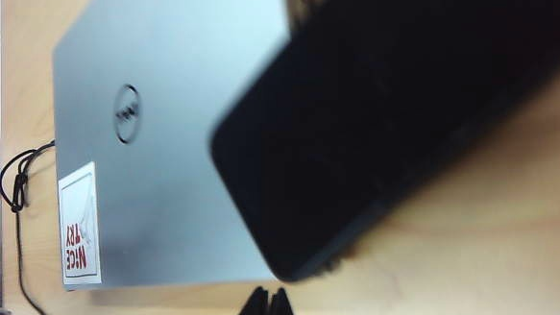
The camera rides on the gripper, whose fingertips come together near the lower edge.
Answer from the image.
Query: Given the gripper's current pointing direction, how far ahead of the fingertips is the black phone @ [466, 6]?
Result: 7.7 cm
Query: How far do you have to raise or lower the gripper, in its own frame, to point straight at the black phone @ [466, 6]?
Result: up by 4.5 cm
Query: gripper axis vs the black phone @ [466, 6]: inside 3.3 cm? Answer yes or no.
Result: no
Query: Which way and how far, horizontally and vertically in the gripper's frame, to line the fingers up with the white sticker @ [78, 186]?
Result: left by 18.7 cm, down by 14.1 cm
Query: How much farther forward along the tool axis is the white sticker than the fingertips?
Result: 21.9 cm
